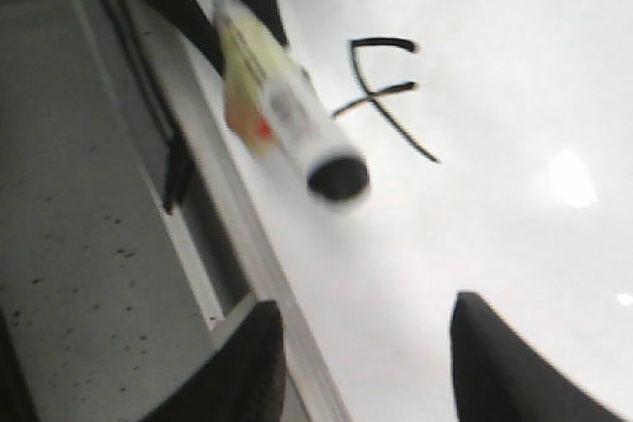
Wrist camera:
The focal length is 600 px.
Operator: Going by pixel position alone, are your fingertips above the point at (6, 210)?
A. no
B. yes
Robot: A. no
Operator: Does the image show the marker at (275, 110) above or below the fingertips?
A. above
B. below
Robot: A. above
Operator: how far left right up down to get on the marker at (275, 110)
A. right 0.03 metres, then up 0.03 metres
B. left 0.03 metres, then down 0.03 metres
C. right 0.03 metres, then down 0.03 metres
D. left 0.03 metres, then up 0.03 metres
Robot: D. left 0.03 metres, then up 0.03 metres
